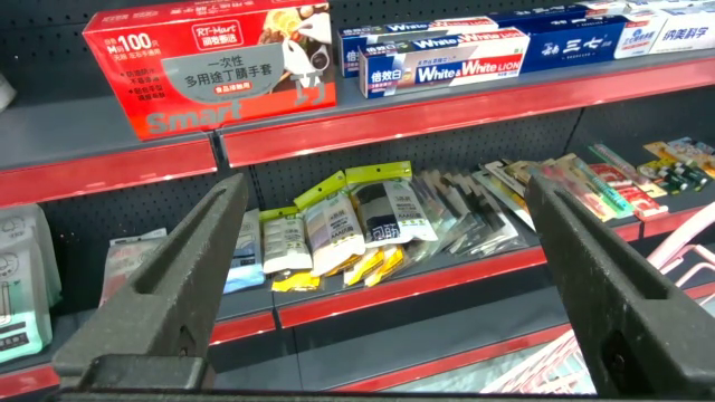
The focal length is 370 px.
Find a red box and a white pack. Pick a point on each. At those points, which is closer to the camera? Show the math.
Red box: at (212, 65), depth ~ 39.3 cm
White pack: at (130, 251), depth ~ 79.3 cm
Compare the depths: 39.3 < 79.3
Closer to the camera: red box
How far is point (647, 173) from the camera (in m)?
0.979
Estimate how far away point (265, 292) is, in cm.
75.4
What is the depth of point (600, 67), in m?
0.535
